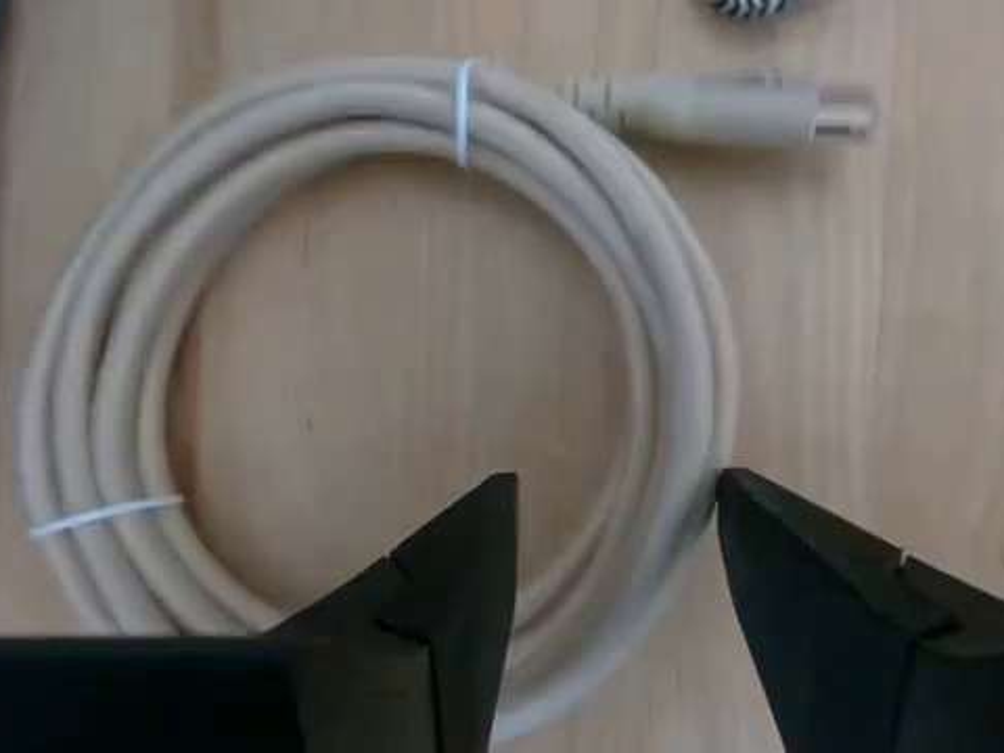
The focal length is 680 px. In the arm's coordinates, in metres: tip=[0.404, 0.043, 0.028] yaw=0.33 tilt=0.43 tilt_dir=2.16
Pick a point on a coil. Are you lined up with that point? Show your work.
Coil: pixel (381, 358)
Going straight down, the gripper lands at: (619, 488)
Gap right in the picture ≈ -0.048 m
Gap up in the picture ≈ 0.025 m
Picture right, in the arm's axes = (cos(yaw), sin(yaw)) = (cos(0.33), sin(0.33)) = (0.946, 0.324)
Picture up, in the arm's axes = (-sin(yaw), cos(yaw)) = (-0.324, 0.946)
Move = gap right × picture right + gap up × picture up = -0.048 × (0.946, 0.324) + 0.025 × (-0.324, 0.946) = (-0.054, 0.008) m
Target = tip + move = (0.404, 0.043) + (-0.054, 0.008) = (0.350, 0.051) m
Distance to move = √((-0.054)² + 0.008²) = 0.055 m
Lined up (within 0.02 m)? 0.055 ≥ 0.02, so no
